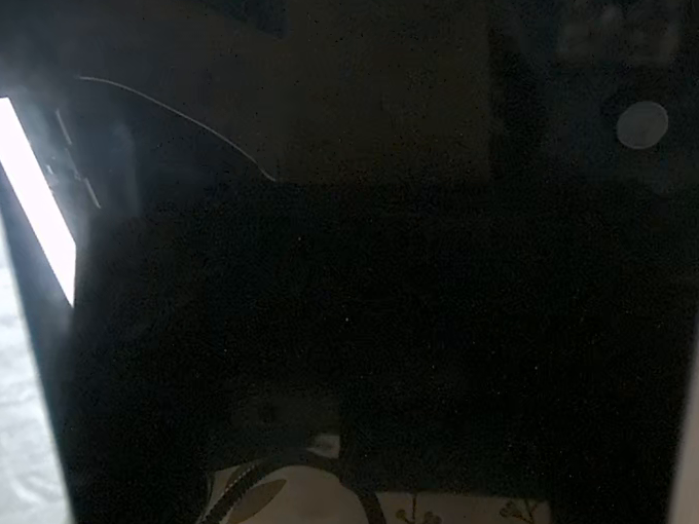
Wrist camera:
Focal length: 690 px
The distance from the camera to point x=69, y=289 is 81 millimeters.
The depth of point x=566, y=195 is 72 millimeters.
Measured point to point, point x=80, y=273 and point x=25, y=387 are 19 millimeters apart.
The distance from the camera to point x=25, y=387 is 88 millimeters.
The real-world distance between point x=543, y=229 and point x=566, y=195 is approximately 4 millimeters.
